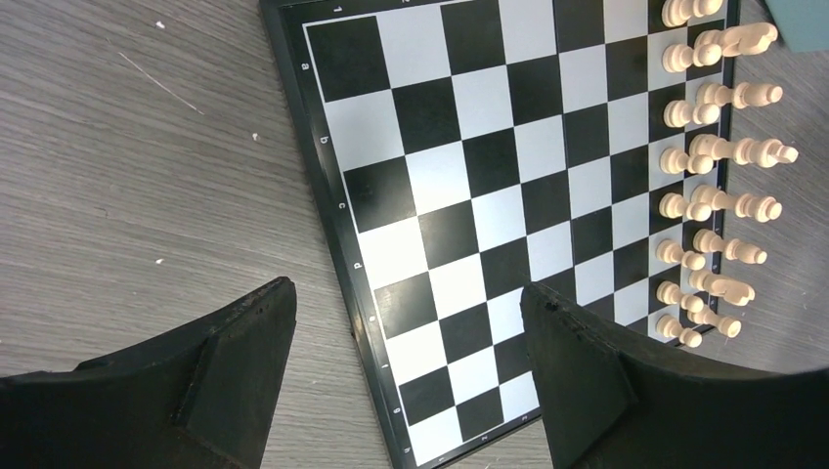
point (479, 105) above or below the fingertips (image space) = above
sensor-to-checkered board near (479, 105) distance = 21 cm
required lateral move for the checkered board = right
